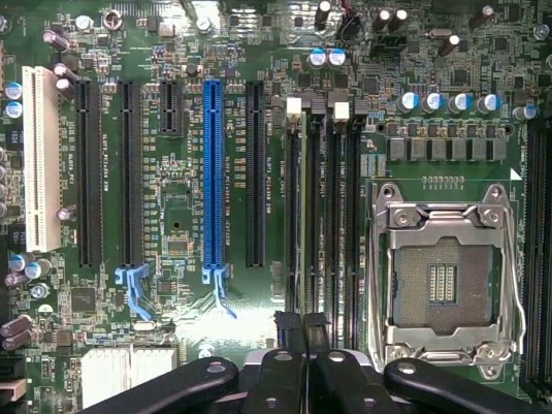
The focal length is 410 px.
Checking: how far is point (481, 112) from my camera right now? Depth: 20.3 centimeters.
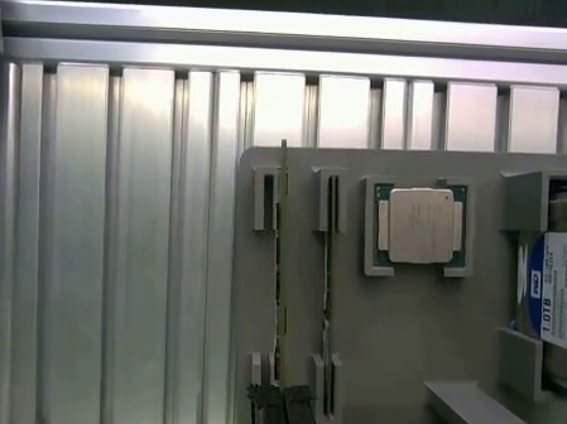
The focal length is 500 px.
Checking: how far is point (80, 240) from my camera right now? Depth: 29.7 centimeters.
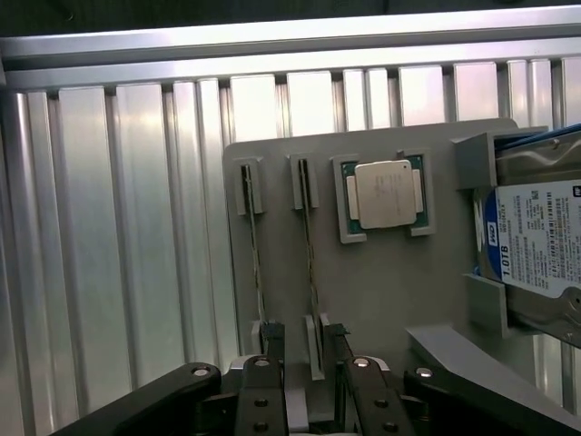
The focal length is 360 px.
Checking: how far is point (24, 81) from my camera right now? Depth: 24.6 centimeters.
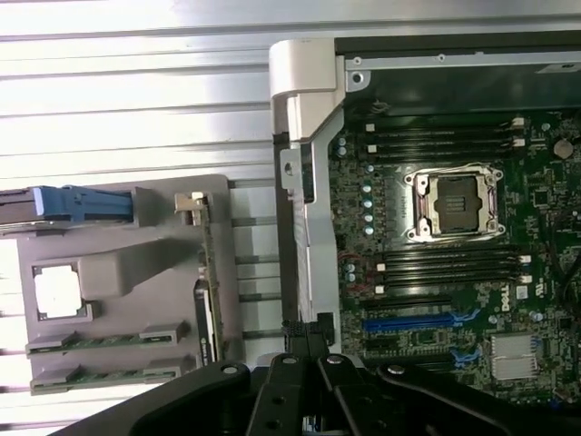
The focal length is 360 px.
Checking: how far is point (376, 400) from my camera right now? Depth: 8.3 centimeters.
